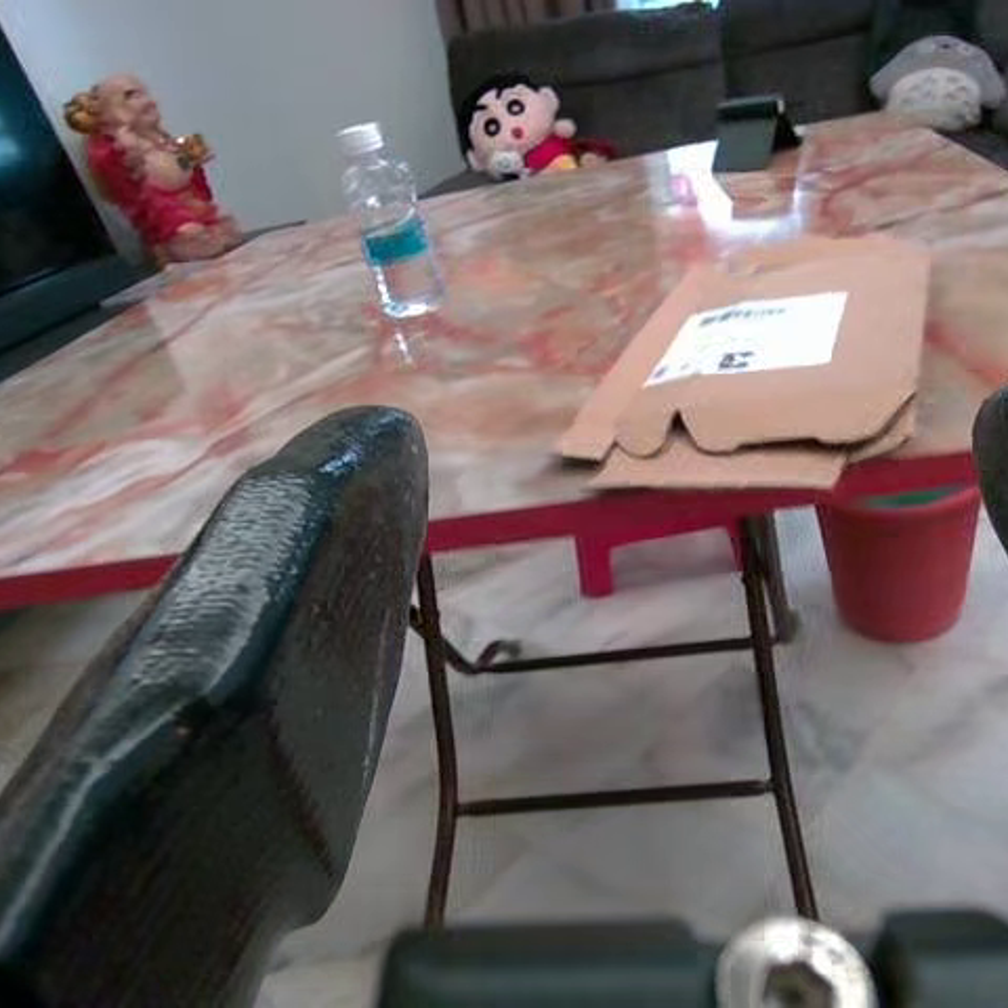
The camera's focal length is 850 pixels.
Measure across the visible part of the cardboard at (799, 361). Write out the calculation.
Actual size: about 15.2 cm
Endpoints: (618, 361), (918, 361)
Size in pixels = 918 - 618 = 300 px
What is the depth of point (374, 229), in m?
0.588
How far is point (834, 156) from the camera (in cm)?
83.6
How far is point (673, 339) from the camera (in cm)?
46.7
